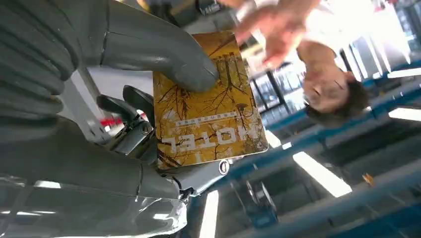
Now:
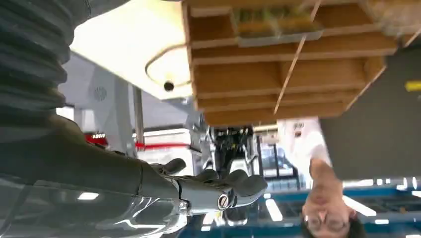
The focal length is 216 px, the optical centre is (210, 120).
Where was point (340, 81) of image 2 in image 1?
out of view
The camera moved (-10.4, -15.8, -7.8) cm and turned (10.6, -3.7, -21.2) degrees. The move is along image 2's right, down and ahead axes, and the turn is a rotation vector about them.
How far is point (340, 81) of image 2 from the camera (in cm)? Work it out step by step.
Match in image 1: out of view, so can't triangulate
Estimated depth ≈ 25.6 cm
